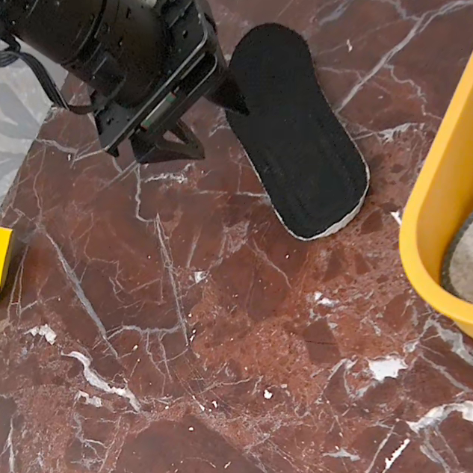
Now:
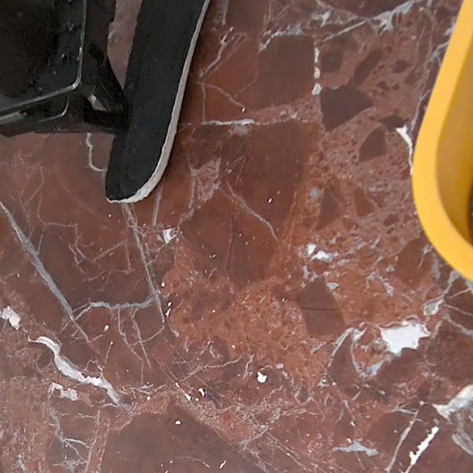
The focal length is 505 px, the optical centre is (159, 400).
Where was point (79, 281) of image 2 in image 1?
[115, 307]
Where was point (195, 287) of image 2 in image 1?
[217, 319]
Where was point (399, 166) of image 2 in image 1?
[391, 239]
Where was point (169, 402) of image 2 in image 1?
[185, 411]
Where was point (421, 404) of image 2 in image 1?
[396, 421]
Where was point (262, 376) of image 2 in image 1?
[268, 394]
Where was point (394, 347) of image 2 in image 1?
[379, 376]
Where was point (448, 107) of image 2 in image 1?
[427, 191]
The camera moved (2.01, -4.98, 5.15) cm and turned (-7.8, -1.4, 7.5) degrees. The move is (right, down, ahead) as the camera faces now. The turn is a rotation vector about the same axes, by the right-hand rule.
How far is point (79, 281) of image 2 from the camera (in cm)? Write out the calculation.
In image 1: (115, 307)
Lens distortion: small, but non-square pixels can throw off triangulation
Estimated depth ≈ 40.9 cm
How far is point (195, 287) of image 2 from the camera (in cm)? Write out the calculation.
In image 1: (217, 319)
Lens distortion: small, but non-square pixels can throw off triangulation
Estimated depth ≈ 33.5 cm
